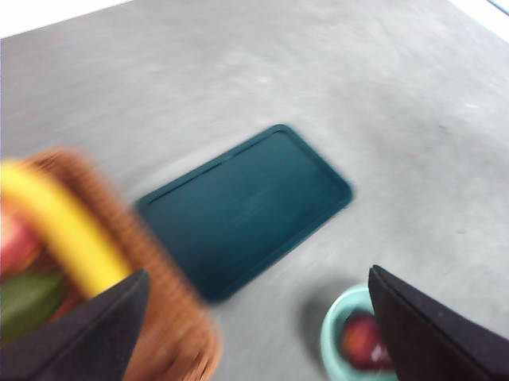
Operator: sideways and vertical correction to aim the gripper at the wicker basket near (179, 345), in centimetres?
Robot: left 8.0, down 19.4
Operator: depth of the bowl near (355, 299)
(Unit: centimetres) Number only.
Robot: 40.4
Operator: What move in the gripper's own frame would carry the fingertips to the green oval fruit, in centimetres?
Robot: left 20.4, down 13.0, forward 16.6
Operator: What's the left-right and up-down distance between where the gripper is pointing and the bowl, in centimetres?
Robot: right 10.5, down 18.4
Operator: Looking at this photo, what's the depth of the wicker basket, in centimetres? Number only.
Robot: 35.3
